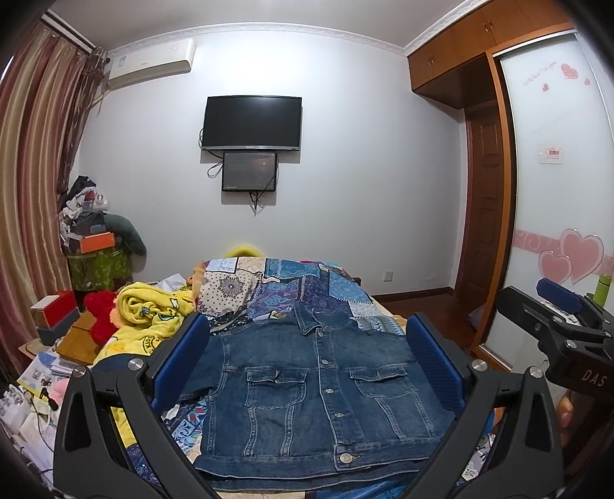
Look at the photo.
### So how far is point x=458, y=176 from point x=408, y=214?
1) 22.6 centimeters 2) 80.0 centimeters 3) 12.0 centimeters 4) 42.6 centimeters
2) 80.0 centimeters

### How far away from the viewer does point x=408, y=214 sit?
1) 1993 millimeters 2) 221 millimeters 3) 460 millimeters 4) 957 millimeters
1) 1993 millimeters

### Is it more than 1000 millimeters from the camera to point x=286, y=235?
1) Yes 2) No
1) Yes

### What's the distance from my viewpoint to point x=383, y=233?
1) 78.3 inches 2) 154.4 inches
1) 78.3 inches

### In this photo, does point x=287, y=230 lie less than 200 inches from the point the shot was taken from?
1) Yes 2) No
1) Yes

